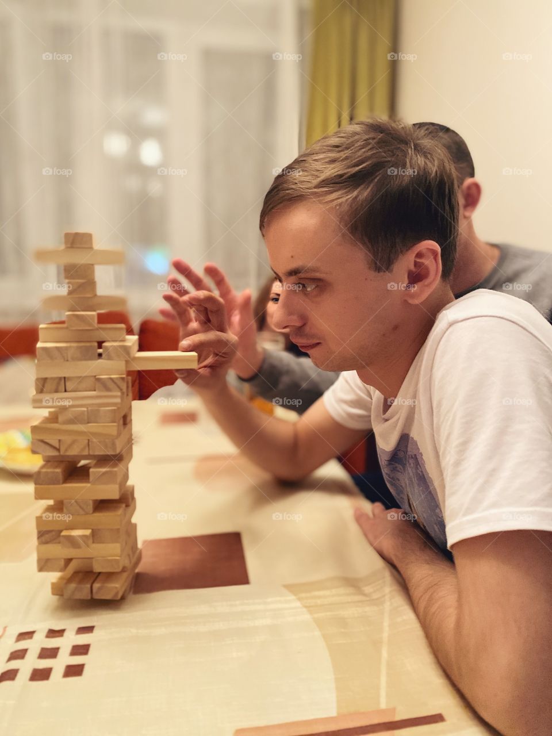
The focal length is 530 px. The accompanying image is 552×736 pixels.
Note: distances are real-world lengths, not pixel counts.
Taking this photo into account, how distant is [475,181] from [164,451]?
86 centimetres

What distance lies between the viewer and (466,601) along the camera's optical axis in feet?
1.74

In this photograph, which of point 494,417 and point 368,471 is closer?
point 494,417

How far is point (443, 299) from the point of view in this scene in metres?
0.68

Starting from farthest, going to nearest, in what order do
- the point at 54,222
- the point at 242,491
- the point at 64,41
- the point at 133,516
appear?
the point at 64,41
the point at 54,222
the point at 242,491
the point at 133,516

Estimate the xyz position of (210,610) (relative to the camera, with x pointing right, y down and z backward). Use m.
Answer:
(-0.09, 0.32, -0.69)

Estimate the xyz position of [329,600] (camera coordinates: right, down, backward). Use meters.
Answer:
(0.07, 0.31, -0.72)

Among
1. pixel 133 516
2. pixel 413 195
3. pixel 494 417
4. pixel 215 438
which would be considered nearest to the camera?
pixel 494 417

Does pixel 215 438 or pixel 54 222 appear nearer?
pixel 215 438

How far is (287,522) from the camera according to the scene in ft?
3.05

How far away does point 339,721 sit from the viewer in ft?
1.69

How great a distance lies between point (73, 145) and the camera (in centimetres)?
196

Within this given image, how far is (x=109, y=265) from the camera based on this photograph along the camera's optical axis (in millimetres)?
688

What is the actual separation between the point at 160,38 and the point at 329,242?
1.38 metres

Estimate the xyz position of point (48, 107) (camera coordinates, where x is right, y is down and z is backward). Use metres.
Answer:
(-0.83, -0.95, -1.94)

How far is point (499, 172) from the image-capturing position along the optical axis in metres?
0.79

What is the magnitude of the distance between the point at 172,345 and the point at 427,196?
1.38ft

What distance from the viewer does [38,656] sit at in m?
0.60

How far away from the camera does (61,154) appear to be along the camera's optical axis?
195 cm

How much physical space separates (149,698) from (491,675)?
13.3 inches

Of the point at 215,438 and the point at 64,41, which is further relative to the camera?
the point at 64,41

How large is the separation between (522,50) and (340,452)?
751 millimetres

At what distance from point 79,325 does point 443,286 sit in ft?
1.52
